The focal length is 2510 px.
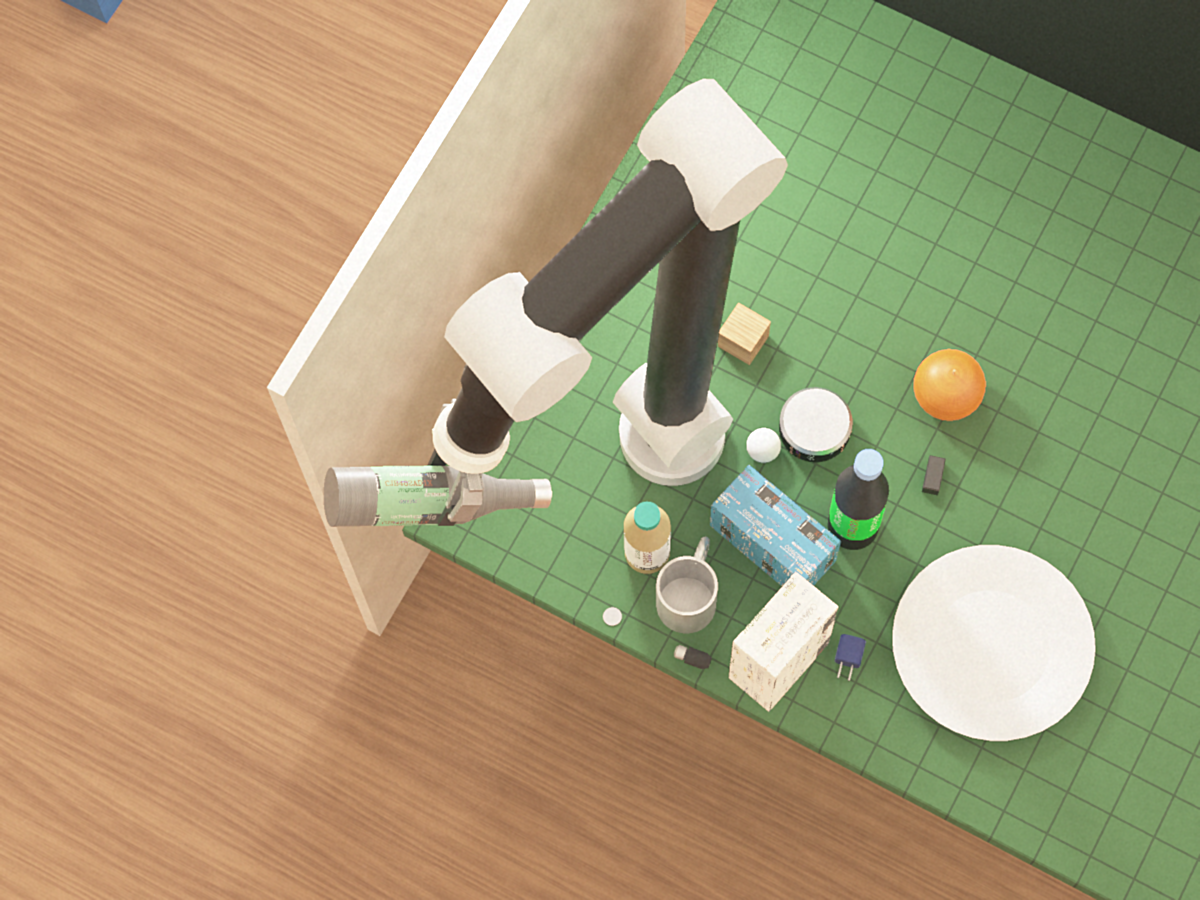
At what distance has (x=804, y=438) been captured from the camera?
2941 mm

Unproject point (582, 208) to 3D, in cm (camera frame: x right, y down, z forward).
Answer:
(-2.4, -33.5, 348.1)

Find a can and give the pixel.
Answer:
(815, 424)

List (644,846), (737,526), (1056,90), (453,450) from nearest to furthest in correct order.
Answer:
(453,450) < (737,526) < (1056,90) < (644,846)

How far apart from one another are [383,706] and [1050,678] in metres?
1.060

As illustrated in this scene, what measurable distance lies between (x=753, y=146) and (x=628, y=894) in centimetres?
147.0

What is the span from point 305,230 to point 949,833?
4.265 feet

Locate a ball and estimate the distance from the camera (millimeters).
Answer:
(763, 445), 2936 millimeters

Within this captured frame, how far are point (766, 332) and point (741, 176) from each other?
747 mm

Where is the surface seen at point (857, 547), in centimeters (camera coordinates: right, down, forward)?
(30.0, 11.3, 292.3)

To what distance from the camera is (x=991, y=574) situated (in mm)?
2909

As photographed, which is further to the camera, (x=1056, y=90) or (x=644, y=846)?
(x=644, y=846)

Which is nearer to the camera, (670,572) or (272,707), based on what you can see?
(670,572)

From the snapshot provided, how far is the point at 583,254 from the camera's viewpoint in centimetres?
230.3

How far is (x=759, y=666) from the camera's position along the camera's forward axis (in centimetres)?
273.1

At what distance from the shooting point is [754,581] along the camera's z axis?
9.588 ft

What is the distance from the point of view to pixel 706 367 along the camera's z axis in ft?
8.906

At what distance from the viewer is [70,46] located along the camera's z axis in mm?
3886

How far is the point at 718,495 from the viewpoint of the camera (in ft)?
9.703
